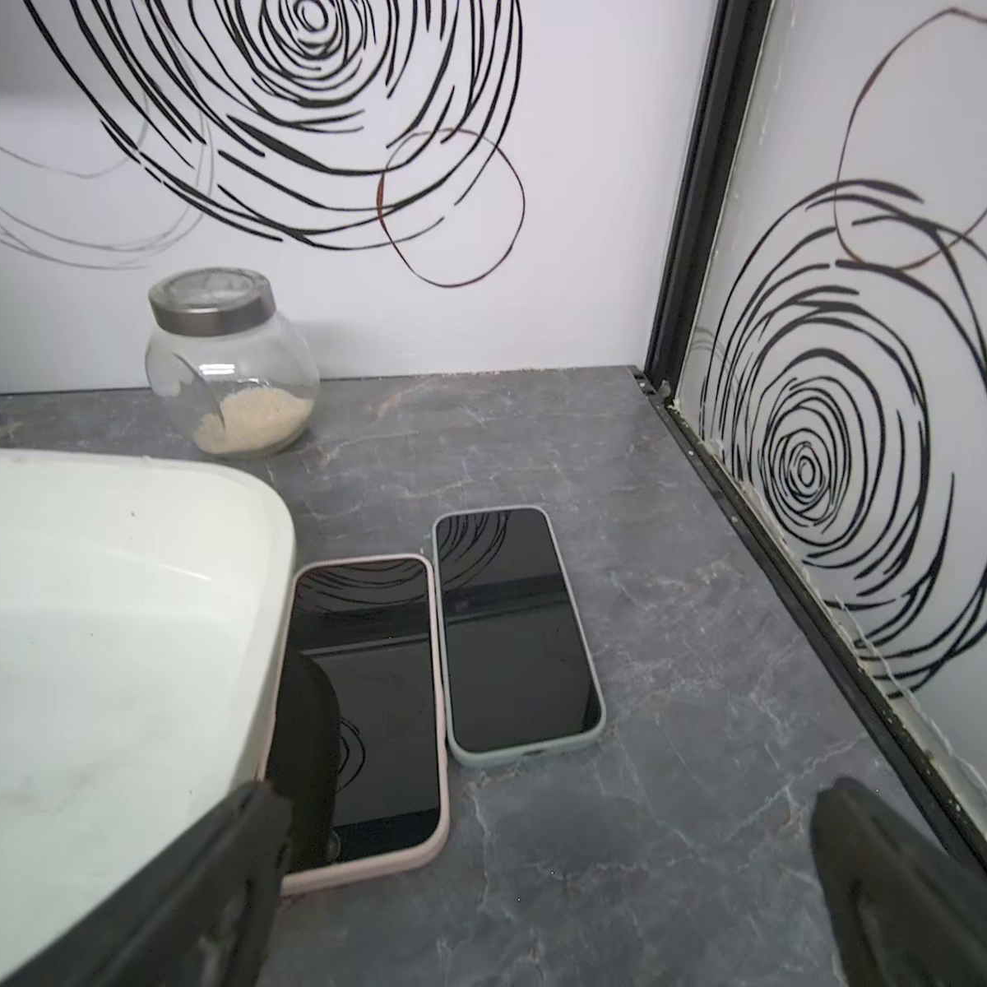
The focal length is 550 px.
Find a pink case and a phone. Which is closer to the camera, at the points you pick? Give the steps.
Pink case: pixel (410, 858), depth ≈ 21.0 cm
Phone: pixel (525, 704), depth ≈ 26.1 cm
Comparison: 21.0 < 26.1
Closer to the camera: pink case
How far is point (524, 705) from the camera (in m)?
0.261
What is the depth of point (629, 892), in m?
0.215
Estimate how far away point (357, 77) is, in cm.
40.8
